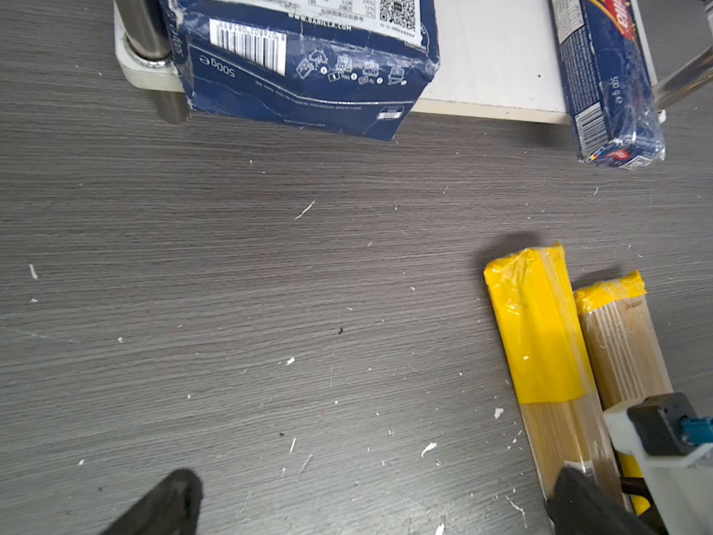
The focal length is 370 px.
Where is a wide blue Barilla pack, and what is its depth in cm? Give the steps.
Pixel: (298, 46)
Endpoints: (173, 54), (439, 54)
Size in pixels = 439 − 173 = 266 px
Real size ≈ 14.2 cm
Distance = focal length × real size ÷ size in pixels = 370 × 14.2 ÷ 266 = 19.8 cm
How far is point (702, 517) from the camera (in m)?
0.251
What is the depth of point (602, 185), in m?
0.442
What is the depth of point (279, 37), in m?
0.182
